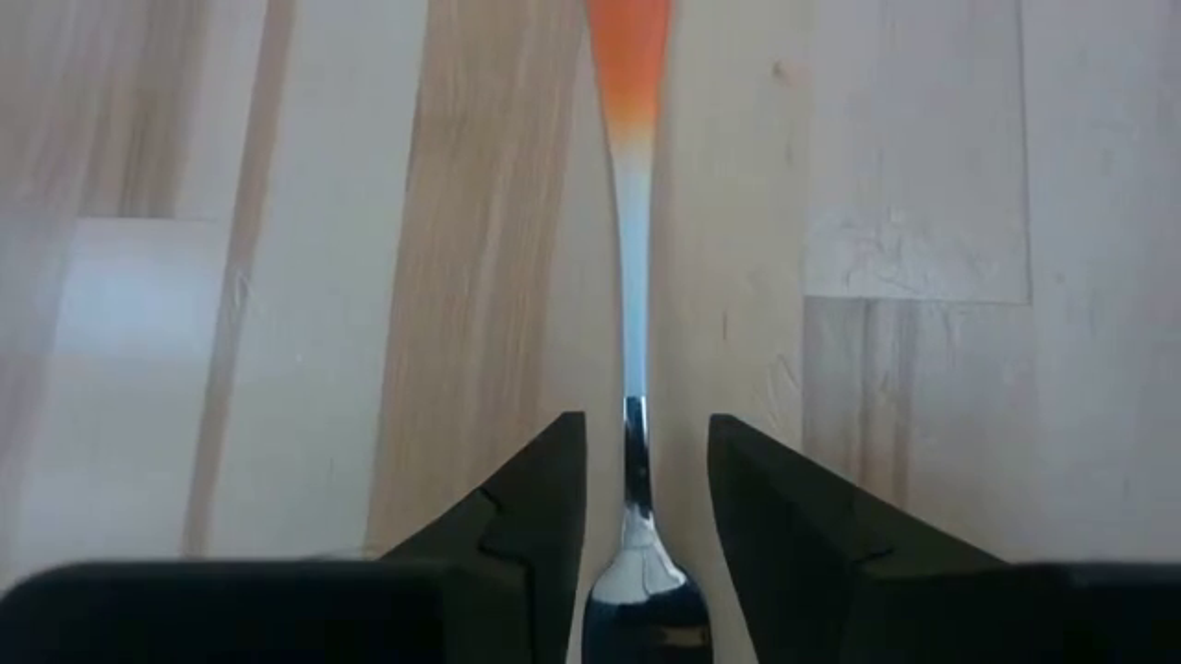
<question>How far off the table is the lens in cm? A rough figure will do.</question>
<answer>12 centimeters</answer>
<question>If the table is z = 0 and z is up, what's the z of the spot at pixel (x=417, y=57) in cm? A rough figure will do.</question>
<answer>0 centimeters</answer>
